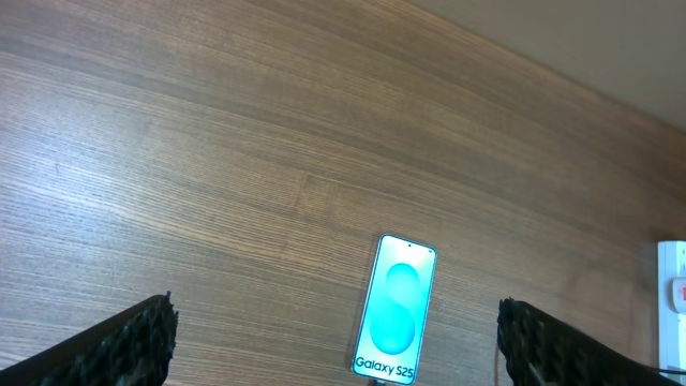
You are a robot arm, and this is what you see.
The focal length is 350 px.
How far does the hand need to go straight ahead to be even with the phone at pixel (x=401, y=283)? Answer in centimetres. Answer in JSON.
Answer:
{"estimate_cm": 23}
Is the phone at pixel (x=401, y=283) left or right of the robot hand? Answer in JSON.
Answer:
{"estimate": "right"}
